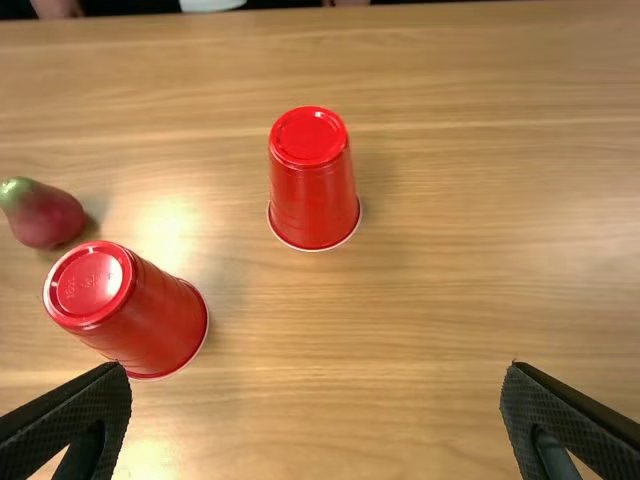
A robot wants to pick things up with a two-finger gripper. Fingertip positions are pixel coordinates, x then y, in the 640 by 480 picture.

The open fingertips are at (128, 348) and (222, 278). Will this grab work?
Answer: No

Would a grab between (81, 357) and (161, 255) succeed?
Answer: Yes

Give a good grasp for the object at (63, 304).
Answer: [[77, 357], [160, 253]]

